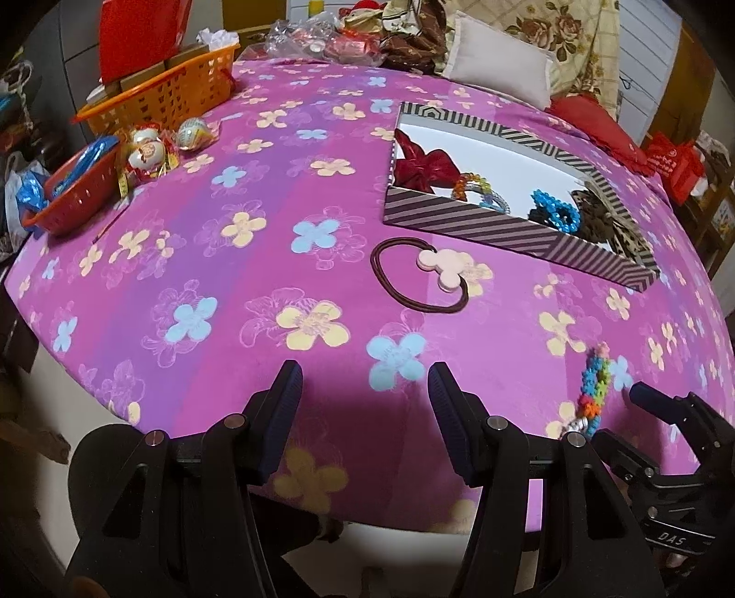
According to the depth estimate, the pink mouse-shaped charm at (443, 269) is nineteen centimetres from the camera.
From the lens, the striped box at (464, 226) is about twenty-one centimetres away.
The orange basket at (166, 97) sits twenty-five centimetres from the camera.
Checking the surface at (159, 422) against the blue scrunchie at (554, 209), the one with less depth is the surface at (159, 422).
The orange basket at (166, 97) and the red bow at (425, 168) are thirty-nine centimetres apart.
